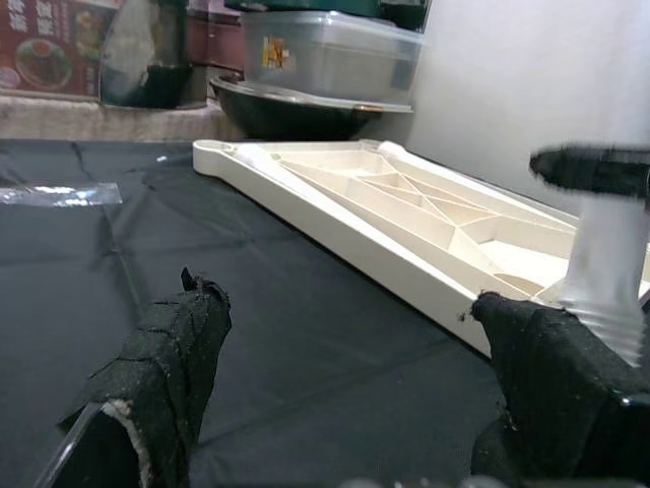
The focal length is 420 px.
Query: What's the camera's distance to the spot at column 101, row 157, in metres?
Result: 0.541
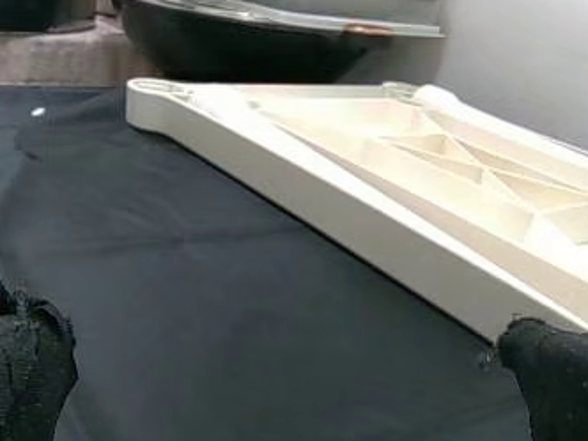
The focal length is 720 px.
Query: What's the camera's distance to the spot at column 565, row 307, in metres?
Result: 0.337
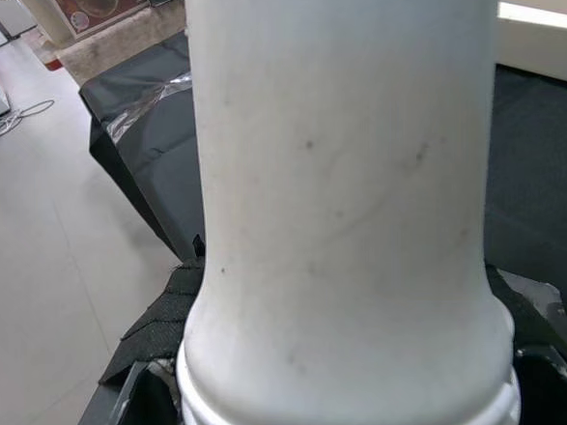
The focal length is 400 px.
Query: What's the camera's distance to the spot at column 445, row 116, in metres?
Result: 0.051
